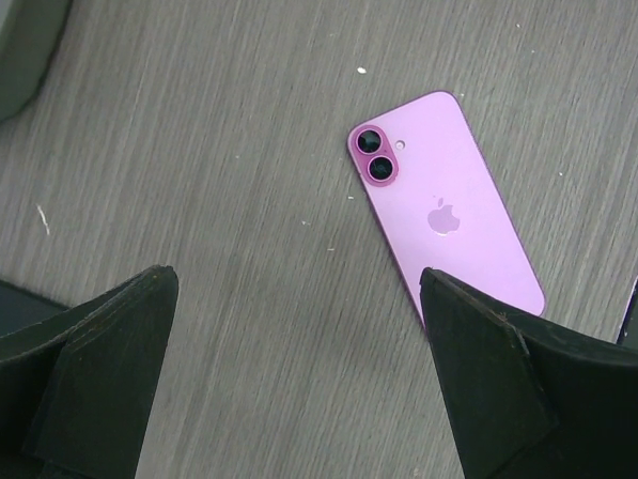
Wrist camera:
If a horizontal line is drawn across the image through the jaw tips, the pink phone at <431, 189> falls above it.
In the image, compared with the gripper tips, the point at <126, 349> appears lower.
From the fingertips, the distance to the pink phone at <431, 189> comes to 13 cm.
